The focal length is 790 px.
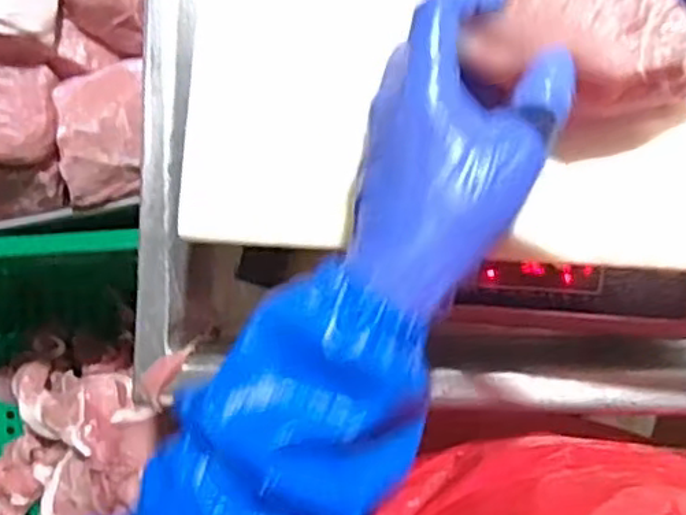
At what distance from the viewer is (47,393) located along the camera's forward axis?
85.1cm

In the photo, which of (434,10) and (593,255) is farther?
(593,255)

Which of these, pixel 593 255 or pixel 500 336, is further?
pixel 500 336

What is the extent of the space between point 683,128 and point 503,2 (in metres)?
0.116

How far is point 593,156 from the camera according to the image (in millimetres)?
408

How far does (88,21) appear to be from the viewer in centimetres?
67.0

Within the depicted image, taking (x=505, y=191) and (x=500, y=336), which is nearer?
(x=505, y=191)

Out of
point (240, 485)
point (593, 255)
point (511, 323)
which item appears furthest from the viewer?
point (511, 323)

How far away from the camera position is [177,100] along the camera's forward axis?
570 millimetres

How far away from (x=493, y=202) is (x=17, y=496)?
2.440ft

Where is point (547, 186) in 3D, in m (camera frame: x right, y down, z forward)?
(0.105, -0.036, 0.408)

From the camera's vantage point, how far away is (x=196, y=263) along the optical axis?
0.558 meters

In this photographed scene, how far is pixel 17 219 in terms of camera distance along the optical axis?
0.753 m

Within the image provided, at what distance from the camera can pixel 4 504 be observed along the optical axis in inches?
34.42

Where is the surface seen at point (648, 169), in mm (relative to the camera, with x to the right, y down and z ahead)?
(156, -45, 403)

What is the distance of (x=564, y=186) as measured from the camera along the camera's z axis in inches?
16.01

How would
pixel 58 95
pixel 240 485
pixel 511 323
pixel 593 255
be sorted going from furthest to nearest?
pixel 58 95 > pixel 511 323 > pixel 593 255 > pixel 240 485

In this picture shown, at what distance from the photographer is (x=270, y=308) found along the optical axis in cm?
33.5

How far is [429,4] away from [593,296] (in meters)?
0.228

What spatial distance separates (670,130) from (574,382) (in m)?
0.187

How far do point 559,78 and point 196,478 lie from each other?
0.232 m

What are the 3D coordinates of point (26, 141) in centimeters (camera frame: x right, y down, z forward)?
(-27.2, -10.0, 67.7)

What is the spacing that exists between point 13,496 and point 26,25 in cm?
51.8
